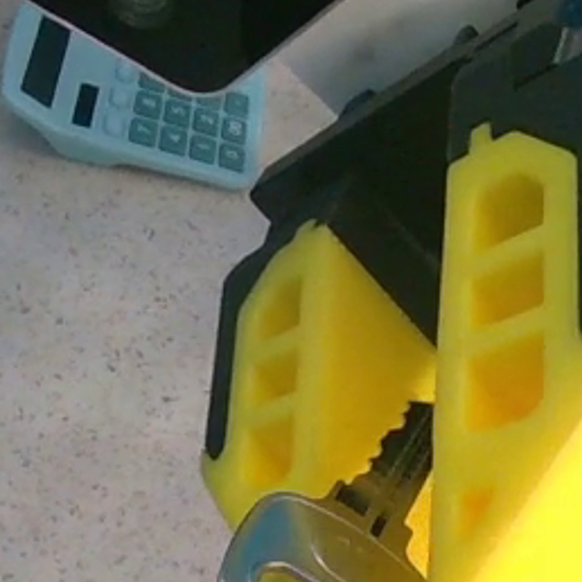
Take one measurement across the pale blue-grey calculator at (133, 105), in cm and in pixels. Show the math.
Actual size ~ 14.3 cm
Opposite edges: (3, 68), (257, 140)
Size in the image = sqrt((257 - 3)**2 + (140 - 68)**2) = 264 px
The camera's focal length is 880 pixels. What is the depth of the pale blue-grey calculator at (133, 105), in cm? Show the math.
Distance from the camera = focal length * actual size / size in the image = 880 * 14.3 / 264 = 47.7 cm
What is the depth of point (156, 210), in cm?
48.7
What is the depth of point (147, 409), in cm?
42.5
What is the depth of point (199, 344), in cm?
45.1
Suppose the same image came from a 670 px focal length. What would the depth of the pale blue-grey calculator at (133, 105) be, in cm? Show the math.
Distance from the camera = focal length * actual size / size in the image = 670 * 14.3 / 264 = 36.3 cm
